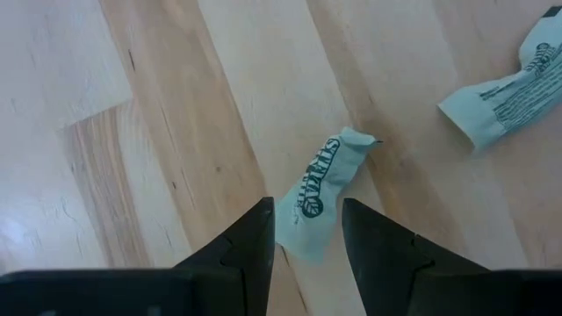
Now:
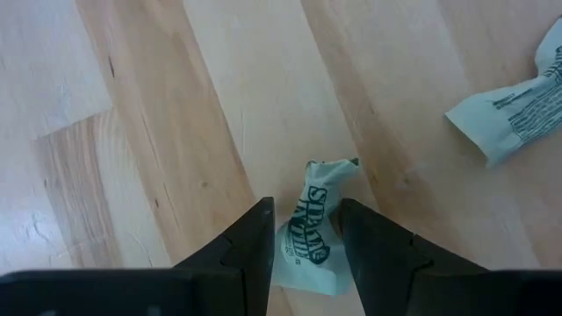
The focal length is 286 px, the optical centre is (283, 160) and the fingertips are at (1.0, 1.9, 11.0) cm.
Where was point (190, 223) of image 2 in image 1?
[204, 204]
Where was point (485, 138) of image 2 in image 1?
[472, 126]
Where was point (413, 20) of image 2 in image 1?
[409, 19]
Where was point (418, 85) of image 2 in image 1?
[413, 78]
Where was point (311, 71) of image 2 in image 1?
[315, 65]
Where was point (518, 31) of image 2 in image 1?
[504, 29]
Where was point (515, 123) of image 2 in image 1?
[499, 113]
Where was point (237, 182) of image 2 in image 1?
[248, 166]
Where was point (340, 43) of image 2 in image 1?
[342, 40]
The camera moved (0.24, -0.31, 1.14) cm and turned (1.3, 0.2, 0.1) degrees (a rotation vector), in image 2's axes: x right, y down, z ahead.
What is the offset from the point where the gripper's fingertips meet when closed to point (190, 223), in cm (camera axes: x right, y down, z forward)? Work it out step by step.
Same point in image 1: (204, 204)
Lens distortion: small
With the camera's turn undone = (204, 204) rotated by (-1.3, -0.2, -0.1) degrees = (203, 211)
Disparity in x = 203 − 190 = 13 px
Pixels from centre = 203 − 283 = -80 px
Depth = (focal length × move right − pixels from centre × move ahead) ÷ disparity = (286 × 0.24 − (-80) × 1.14) ÷ 13 = (68.64 − (-91.2)) ÷ 13 = 159.84 ÷ 13 = 12.3 cm
Right of the camera = (x − centre x) × depth ÷ focal length = (190 − 283) × 12.3 ÷ 286 = -4.0 cm
Down from the camera = (y − centre y) × depth ÷ focal length = (223 − 160) × 12.3 ÷ 286 = 2.7 cm
Offset = (right, down, depth) − fingertips = (-4.0, 2.7, 12.3) − (1.0, 1.9, 11.0) = (-5.0, 0.8, 1.3) cm
Between the fingers? no
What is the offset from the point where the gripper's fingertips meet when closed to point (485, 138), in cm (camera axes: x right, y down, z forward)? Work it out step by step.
Same point in image 1: (472, 126)
Lens distortion: small
With the camera's turn undone = (472, 126) rotated by (-1.3, -0.2, -0.1) degrees = (470, 132)
Disparity in x = 470 − 485 = -15 px
Pixels from centre = 470 − 283 = 187 px
Depth = (focal length × move right − pixels from centre × move ahead) ÷ disparity = (286 × 0.24 − 187 × 1.14) ÷ (-15) = (68.64 − 213.18) ÷ (-15) = -144.54 ÷ (-15) = 9.6 cm
Right of the camera = (x − centre x) × depth ÷ focal length = (485 − 283) × 9.6 ÷ 286 = 6.8 cm
Down from the camera = (y − centre y) × depth ÷ focal length = (138 − 160) × 9.6 ÷ 286 = -0.7 cm
Offset = (right, down, depth) − fingertips = (6.8, -0.7, 9.6) − (1.0, 1.9, 11.0) = (5.8, -2.6, -1.4) cm
Between the fingers? no
